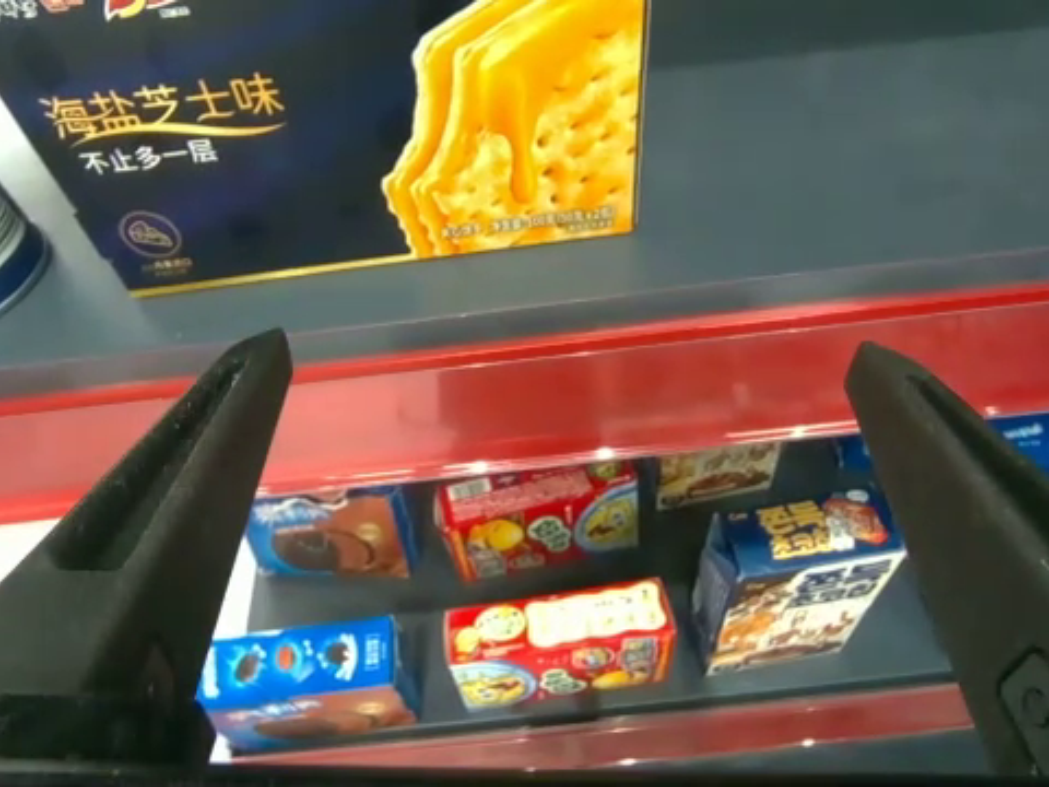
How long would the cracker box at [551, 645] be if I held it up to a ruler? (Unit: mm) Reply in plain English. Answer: Measured end to end, the cracker box at [551, 645] is approximately 145 millimetres.
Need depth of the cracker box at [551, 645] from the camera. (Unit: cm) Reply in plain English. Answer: Along the camera's viewing axis, the cracker box at [551, 645] is 45.6 centimetres out.
